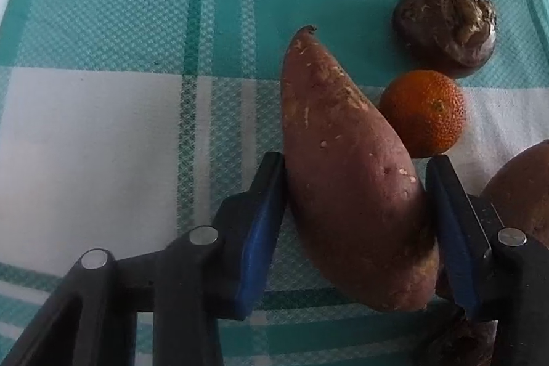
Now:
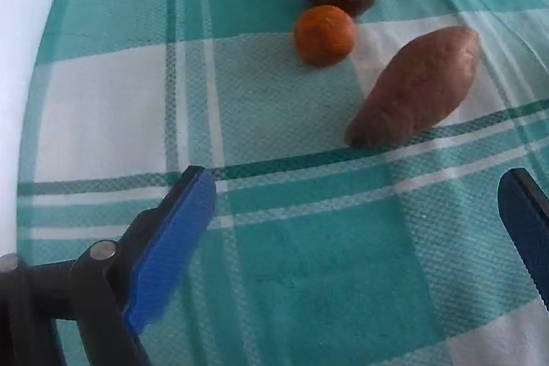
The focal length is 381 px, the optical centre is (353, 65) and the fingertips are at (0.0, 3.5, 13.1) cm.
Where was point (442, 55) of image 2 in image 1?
out of view
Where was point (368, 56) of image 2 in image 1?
[465, 147]
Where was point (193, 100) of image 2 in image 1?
[221, 183]
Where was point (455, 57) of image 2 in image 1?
out of view
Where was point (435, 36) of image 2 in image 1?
out of view
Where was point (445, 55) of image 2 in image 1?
out of view
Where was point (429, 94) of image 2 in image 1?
[548, 241]
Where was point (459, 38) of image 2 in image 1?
out of view
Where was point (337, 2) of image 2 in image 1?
[445, 65]
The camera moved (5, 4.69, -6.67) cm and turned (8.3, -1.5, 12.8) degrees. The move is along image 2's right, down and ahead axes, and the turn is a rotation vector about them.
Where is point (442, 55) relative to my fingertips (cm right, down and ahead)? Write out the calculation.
In image 1: out of view, so can't triangulate
Estimated depth ≈ 17.3 cm
Right of the camera = (x - centre x) * depth / focal length = (442 - 353) * 17.3 / 381 = 4.0 cm
Down from the camera = (y - centre y) * depth / focal length = (55 - 65) * 17.3 / 381 = -0.5 cm
Offset = (right, down, depth) - fingertips = (4.0, -0.5, 17.3) - (0.0, 3.5, 13.1) = (4.0, -4.0, 4.2) cm
Between the fingers? no
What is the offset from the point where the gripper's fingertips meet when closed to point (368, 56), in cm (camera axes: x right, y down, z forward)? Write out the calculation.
In image 1: (465, 147)
Lens distortion: small
With the camera's turn undone = (465, 147) rotated by (-8.3, 1.5, -12.8) degrees = (503, 178)
Shift in x = 503 - 368 = 135 px
Pixels from centre = 503 - 353 = 150 px
Depth = (focal length * move right - pixels from centre * move ahead) / shift = (381 * 5 - 150 * (-6.67)) / 135 = (1905 - (-1000.5)) / 135 = 2905.5 / 135 = 21.5 cm
Right of the camera = (x - centre x) * depth / focal length = (368 - 353) * 21.5 / 381 = 0.8 cm
Down from the camera = (y - centre y) * depth / focal length = (56 - 65) * 21.5 / 381 = -0.5 cm
Offset = (right, down, depth) - fingertips = (0.8, -0.5, 21.5) - (0.0, 3.5, 13.1) = (0.8, -4.0, 8.4) cm
Between the fingers? no
